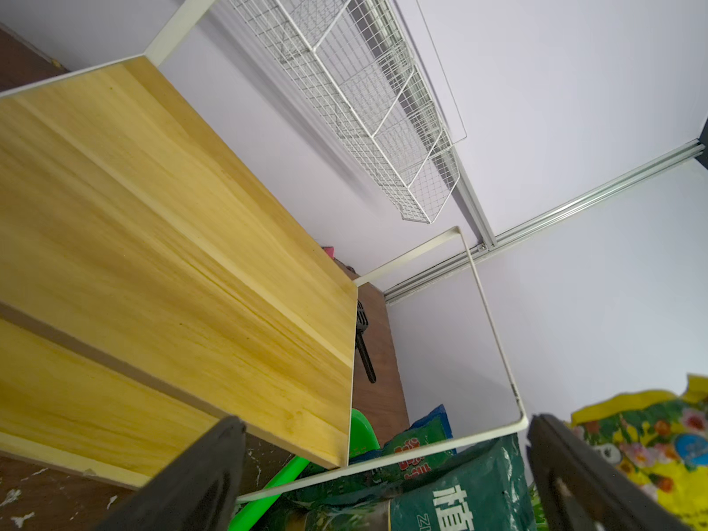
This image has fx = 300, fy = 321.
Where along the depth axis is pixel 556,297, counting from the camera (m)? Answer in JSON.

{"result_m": 0.760}

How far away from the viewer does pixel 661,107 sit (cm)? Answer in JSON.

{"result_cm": 59.7}

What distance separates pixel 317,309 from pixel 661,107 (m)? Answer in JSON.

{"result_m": 0.864}

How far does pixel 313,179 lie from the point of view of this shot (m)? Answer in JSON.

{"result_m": 0.672}

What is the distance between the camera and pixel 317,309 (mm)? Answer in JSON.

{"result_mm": 307}

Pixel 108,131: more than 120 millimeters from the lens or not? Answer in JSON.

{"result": true}

